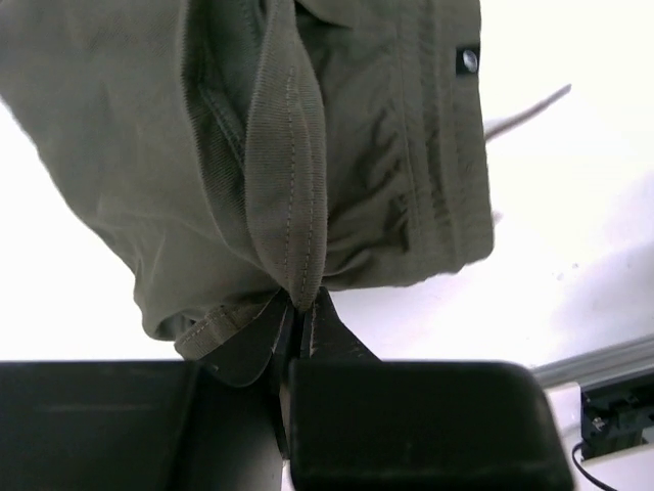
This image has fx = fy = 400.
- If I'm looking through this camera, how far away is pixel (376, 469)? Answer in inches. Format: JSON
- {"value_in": 1.2}
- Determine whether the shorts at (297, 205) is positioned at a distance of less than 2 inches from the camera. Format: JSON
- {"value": false}
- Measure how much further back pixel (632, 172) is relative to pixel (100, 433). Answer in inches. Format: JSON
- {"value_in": 11.3}
